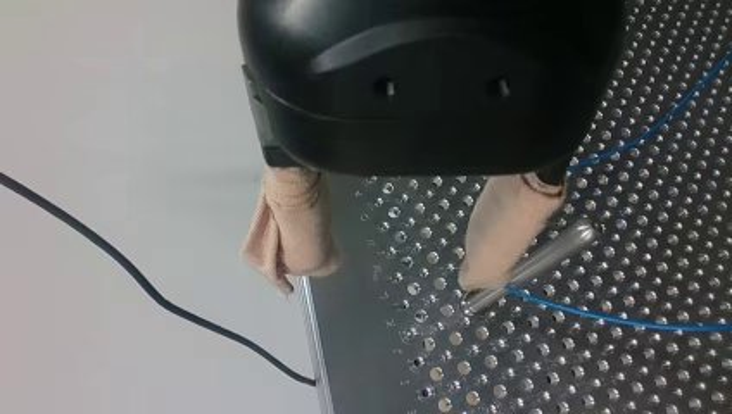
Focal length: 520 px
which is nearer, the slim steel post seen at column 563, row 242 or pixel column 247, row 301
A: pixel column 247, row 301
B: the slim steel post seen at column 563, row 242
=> B: the slim steel post seen at column 563, row 242
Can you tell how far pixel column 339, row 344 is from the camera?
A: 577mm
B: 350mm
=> B: 350mm
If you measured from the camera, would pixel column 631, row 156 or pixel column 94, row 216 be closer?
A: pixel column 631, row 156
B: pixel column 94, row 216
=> B: pixel column 94, row 216
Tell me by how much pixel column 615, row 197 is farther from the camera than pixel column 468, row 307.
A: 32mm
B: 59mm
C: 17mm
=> B: 59mm
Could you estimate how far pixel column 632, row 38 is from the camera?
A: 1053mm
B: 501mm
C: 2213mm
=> B: 501mm
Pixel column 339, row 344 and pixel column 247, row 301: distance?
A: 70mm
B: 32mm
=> A: 70mm
